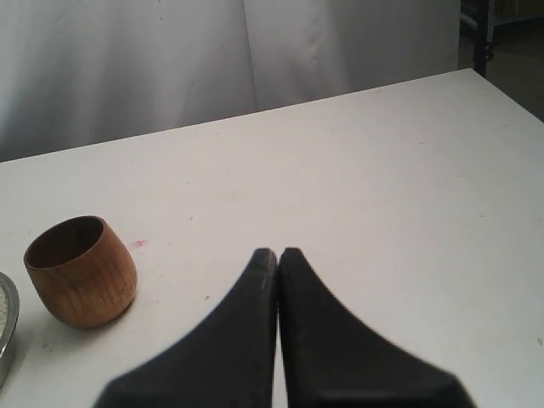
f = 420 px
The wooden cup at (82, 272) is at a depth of 327 mm.
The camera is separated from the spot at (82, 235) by 374 mm.
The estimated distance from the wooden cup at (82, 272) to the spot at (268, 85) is 603 mm.
